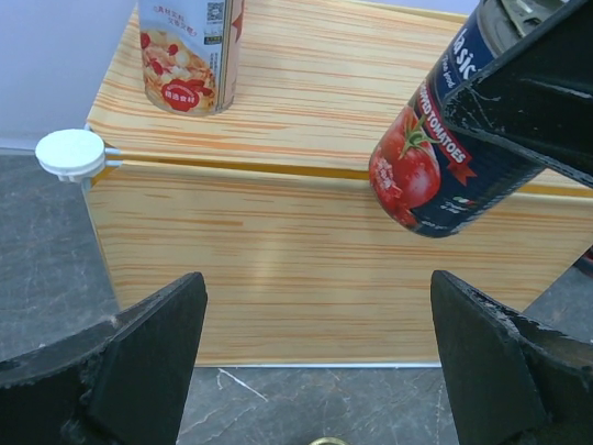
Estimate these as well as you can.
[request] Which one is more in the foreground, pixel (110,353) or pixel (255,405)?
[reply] Pixel (110,353).
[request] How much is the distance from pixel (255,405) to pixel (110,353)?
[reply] ~43.5 cm.
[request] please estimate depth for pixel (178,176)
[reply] ~27.2 cm.
